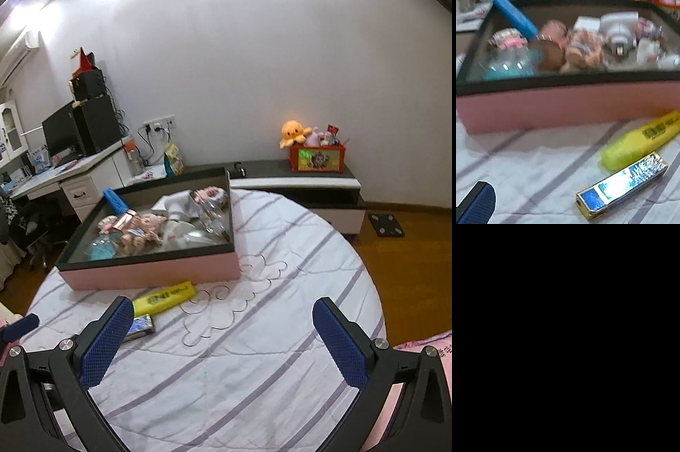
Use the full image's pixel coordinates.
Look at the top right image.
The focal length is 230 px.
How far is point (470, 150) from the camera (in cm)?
18.9
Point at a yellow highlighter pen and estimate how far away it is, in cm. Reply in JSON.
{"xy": [643, 140], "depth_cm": 19.9}
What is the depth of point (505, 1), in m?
0.31
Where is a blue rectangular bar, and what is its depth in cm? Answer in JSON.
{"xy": [515, 17], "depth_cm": 30.9}
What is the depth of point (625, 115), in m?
0.23
